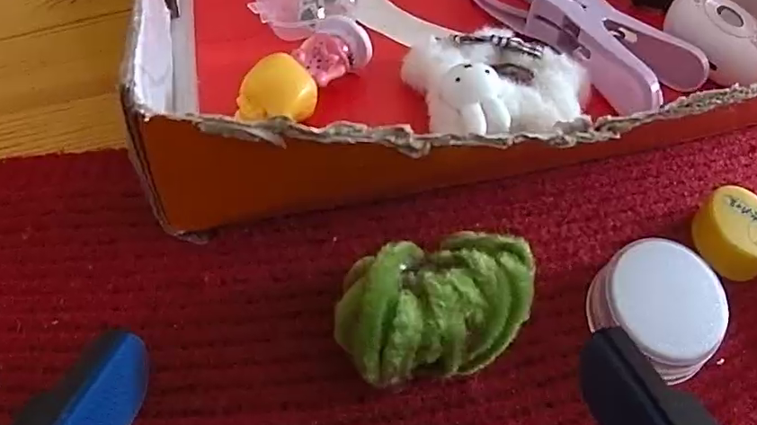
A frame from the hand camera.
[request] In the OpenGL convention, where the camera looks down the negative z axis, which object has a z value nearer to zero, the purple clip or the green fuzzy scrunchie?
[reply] The green fuzzy scrunchie.
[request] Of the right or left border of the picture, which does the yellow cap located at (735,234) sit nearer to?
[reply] Right.
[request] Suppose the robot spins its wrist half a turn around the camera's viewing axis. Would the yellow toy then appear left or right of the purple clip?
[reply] Right.
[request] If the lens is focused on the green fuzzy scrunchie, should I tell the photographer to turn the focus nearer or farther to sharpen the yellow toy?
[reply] Farther.
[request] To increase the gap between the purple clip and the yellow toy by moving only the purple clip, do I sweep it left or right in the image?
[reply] Right.
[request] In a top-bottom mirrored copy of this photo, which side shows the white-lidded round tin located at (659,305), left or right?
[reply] Right.
